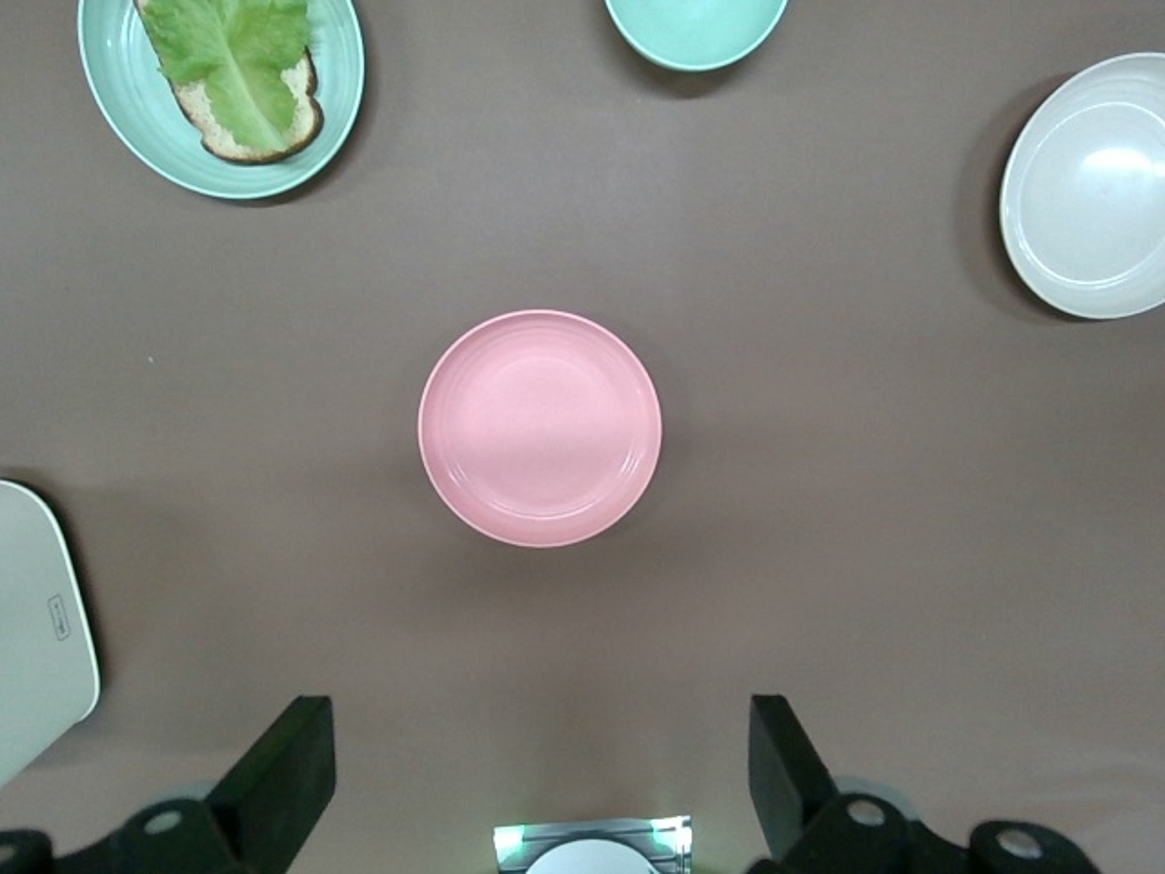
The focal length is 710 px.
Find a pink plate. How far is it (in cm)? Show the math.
Position in the image: (541, 428)
Endpoints: (417, 428), (661, 428)
Size in pixels = 661 - 417 = 244 px
Real size: about 19.9 cm
Depth = focal length * real size / size in pixels = 710 * 19.9 / 244 = 57.9 cm
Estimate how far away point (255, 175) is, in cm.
53.6
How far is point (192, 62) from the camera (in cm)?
49.9
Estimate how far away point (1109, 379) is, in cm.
60.3
